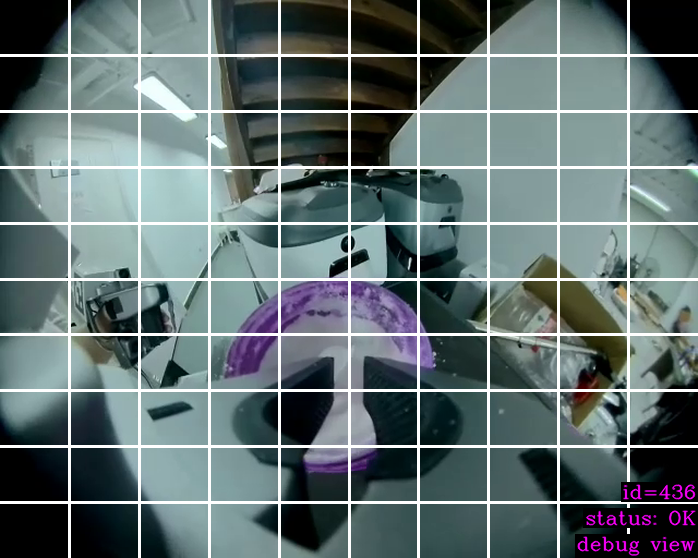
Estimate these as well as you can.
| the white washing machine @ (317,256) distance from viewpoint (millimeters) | 451 |
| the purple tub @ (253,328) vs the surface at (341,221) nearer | purple tub @ (253,328) |
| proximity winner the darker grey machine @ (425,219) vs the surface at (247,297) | darker grey machine @ (425,219) |
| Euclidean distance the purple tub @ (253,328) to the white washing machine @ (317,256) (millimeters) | 322 |
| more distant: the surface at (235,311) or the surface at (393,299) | surface at (235,311) |
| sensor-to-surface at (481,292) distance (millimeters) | 645 |
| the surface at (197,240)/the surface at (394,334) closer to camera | surface at (394,334) |
